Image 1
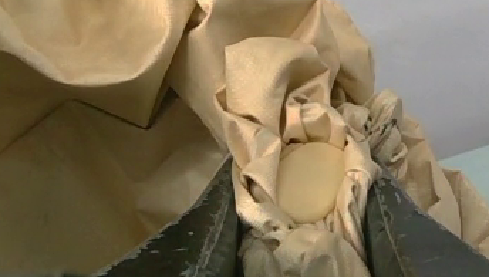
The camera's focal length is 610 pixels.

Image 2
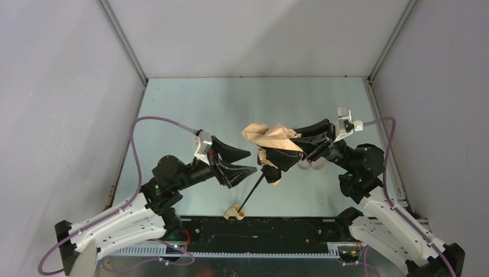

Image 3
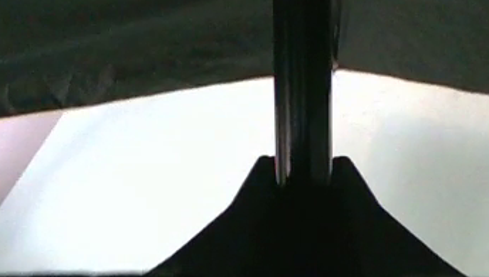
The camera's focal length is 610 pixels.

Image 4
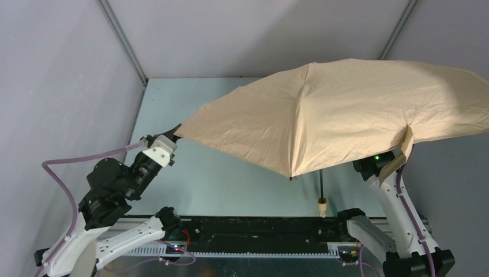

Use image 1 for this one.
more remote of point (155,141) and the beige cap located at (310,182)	point (155,141)
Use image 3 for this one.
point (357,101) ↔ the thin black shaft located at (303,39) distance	49.4 centimetres
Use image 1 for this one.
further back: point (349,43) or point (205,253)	point (349,43)
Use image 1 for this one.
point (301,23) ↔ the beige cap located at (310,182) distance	4.7 centimetres
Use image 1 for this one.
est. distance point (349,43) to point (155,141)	5.9 centimetres
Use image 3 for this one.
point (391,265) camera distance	8.2 centimetres
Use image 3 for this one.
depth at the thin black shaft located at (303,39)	10.6 centimetres
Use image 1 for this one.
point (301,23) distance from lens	14.6 centimetres
